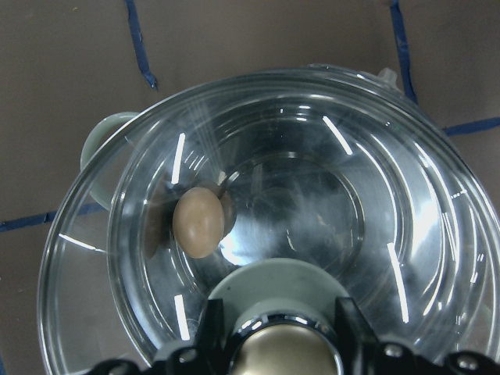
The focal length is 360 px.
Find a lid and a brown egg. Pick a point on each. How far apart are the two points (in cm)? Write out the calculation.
Lid: at (339, 177), depth ~ 29.1 cm
Brown egg: at (198, 212), depth ~ 28.5 cm
Gap across the image ~ 11.6 cm
Depth gap = 29.1 - 28.5 = 0.6 cm
Distance = sqrt(gap across the image**2 + depth gap**2) = sqrt(11.6**2 + 0.6**2) = 11.6 cm
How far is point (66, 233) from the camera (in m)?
0.192
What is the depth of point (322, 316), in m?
0.142
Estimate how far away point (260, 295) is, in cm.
14.8
